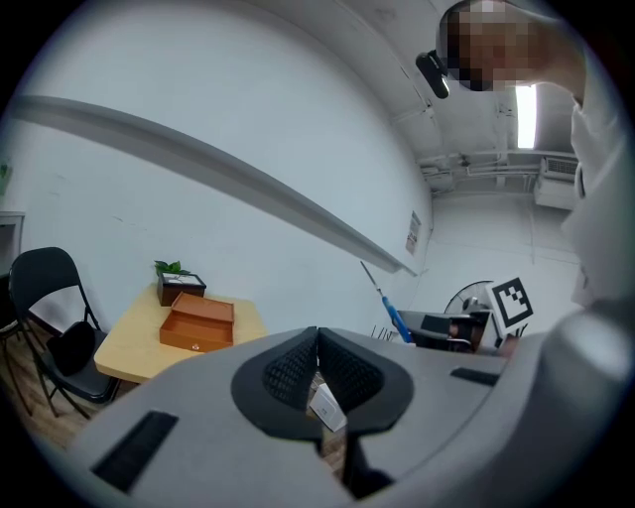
Input: Find the distance between the surface at (261, 317) and the camera.
Output: 3.3 ft
Input: Find the distance between the surface at (303, 319) and the camera.
Output: 4.1 ft
Input: Find the distance between the surface at (449, 242) and the camera.
Output: 7.4 ft
Input: Find the distance between the surface at (404, 254) and the camera.
Output: 6.3 ft
